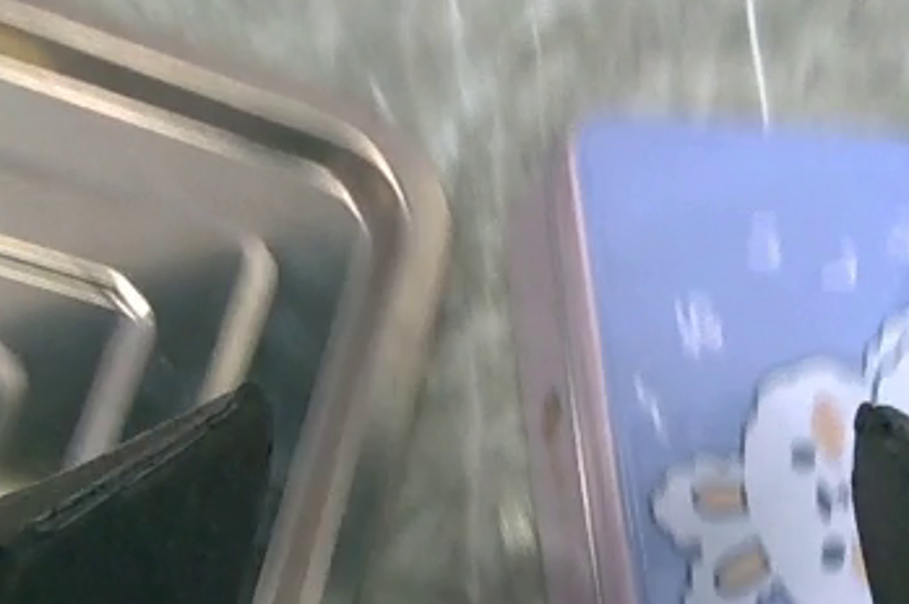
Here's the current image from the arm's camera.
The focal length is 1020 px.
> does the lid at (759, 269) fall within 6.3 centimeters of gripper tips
Nope
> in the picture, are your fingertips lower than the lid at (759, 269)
Yep
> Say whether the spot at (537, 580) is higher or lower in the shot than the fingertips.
Lower
